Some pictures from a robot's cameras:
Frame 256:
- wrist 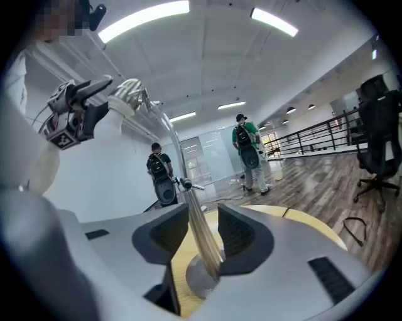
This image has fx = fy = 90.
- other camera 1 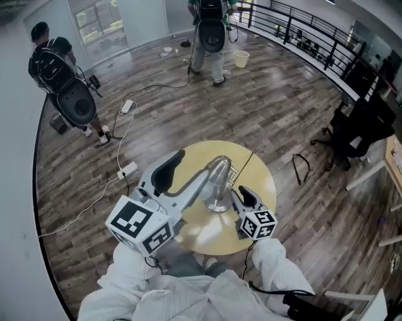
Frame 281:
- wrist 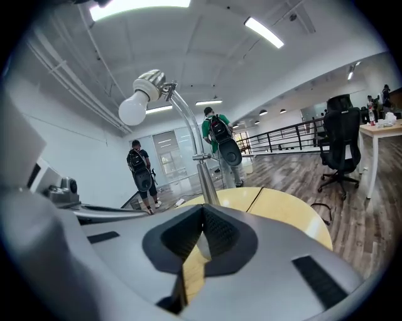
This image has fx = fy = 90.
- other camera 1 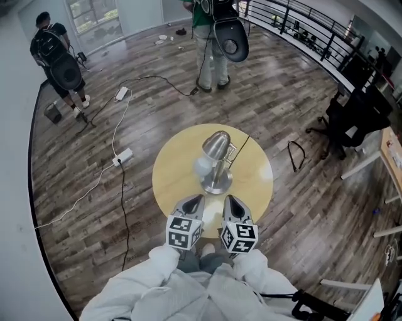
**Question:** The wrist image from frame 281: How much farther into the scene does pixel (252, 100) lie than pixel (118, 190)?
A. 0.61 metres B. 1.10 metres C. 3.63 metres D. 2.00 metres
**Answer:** B.

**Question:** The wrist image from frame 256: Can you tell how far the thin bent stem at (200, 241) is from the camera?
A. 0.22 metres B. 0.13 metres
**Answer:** B.

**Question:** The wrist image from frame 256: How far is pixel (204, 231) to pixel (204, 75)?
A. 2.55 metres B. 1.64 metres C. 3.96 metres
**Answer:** C.

